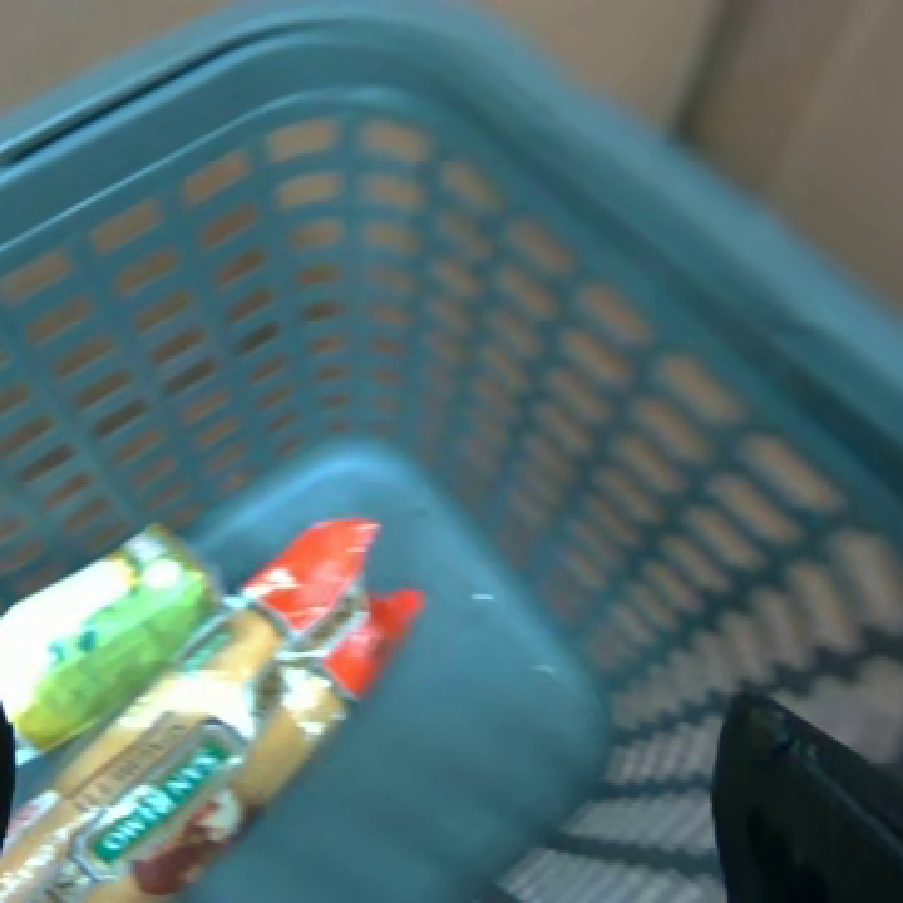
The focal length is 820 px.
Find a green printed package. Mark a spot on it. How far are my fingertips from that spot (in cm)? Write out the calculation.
Where the fingertips would meet: pixel (340, 741), depth ~ 9.5 cm
Green printed package: pixel (76, 650), depth ~ 37.7 cm
Forward = object depth - fingertip depth = 37.7 - 9.5 = 28.2 cm
Right of the fingertips ~ -12.5 cm
Down from the fingertips ~ 5.8 cm
Distance = sqrt(forward**2 + right**2 + down**2) = sqrt(28.2**2 + (-12.5)**2 + 5.8**2) = 31.4 cm
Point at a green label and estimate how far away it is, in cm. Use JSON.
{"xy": [159, 798], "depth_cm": 35.0}
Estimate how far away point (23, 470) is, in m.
0.335
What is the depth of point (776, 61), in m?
0.535
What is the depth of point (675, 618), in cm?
31.4
